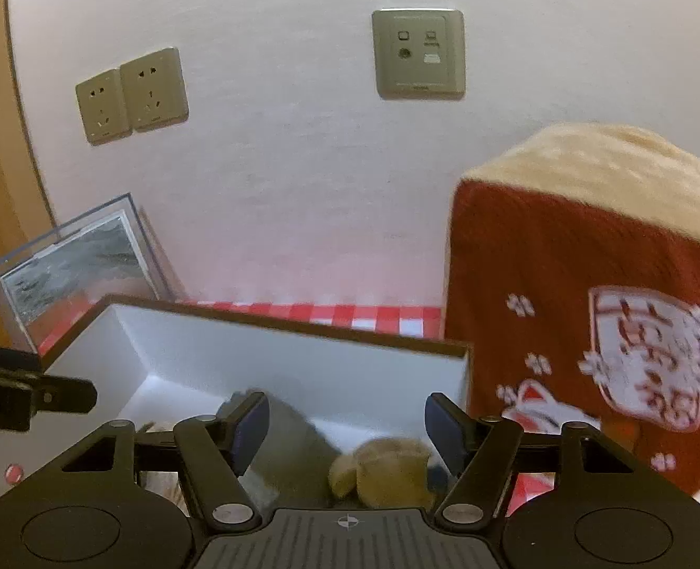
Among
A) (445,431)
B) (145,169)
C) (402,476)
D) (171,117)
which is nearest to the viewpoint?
(445,431)

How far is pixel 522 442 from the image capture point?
8.0 cm

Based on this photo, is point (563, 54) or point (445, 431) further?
point (563, 54)

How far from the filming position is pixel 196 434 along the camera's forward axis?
8.3 centimetres

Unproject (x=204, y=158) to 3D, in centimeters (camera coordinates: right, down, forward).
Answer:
(-16.7, -14.6, 41.3)

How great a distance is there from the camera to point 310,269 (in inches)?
18.60

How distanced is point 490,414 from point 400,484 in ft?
0.289

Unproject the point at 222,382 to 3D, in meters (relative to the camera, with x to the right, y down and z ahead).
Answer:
(-0.119, 0.090, 0.343)

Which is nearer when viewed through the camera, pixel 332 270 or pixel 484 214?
pixel 484 214

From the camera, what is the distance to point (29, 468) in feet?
0.758

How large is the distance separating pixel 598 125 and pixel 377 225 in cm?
25.3

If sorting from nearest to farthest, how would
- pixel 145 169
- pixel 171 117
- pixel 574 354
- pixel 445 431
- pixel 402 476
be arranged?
pixel 445 431 < pixel 574 354 < pixel 402 476 < pixel 171 117 < pixel 145 169

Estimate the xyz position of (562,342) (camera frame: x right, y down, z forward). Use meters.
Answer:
(0.120, 0.032, 0.197)

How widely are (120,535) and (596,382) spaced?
232mm

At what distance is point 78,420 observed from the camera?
0.296 metres

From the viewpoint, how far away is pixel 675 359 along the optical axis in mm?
148

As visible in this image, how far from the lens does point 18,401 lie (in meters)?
0.127

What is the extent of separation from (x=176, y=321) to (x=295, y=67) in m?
0.266

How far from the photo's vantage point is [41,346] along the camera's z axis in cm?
36.0

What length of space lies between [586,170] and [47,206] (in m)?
0.675

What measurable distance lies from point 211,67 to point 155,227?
0.739 ft

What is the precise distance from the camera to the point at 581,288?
0.578 feet

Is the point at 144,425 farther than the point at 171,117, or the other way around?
the point at 171,117
